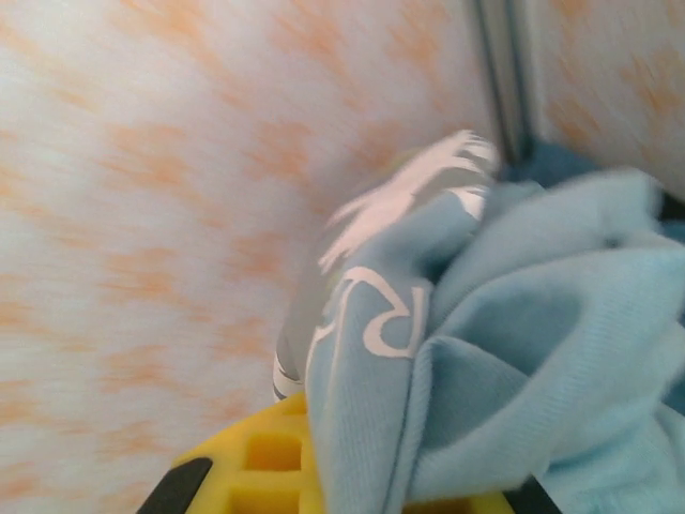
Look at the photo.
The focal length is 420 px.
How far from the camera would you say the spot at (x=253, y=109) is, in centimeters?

29 centimeters

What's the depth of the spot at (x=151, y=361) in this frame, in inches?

14 inches

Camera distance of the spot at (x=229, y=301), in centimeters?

37 centimeters

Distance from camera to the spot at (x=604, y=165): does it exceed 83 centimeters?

No

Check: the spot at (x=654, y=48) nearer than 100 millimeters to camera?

No

